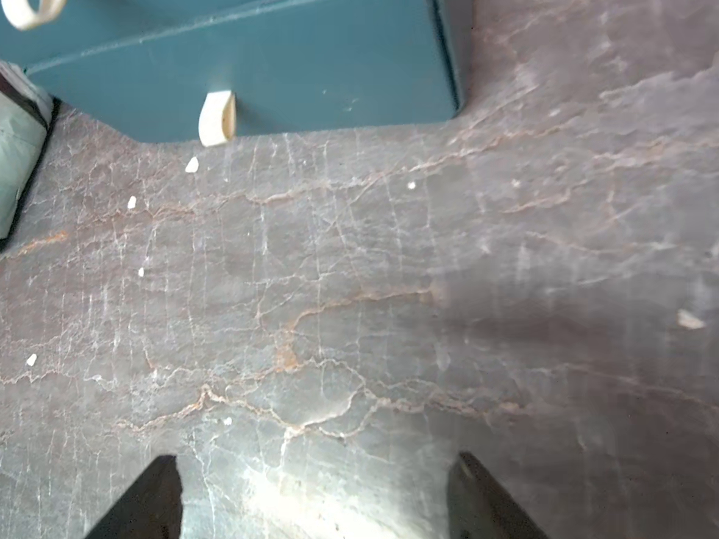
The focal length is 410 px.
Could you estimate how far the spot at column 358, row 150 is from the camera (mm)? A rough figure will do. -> Around 183mm
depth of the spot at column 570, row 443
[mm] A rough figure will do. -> Around 140mm
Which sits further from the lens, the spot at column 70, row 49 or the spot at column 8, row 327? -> The spot at column 8, row 327
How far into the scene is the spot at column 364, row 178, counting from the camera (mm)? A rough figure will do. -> Around 180mm
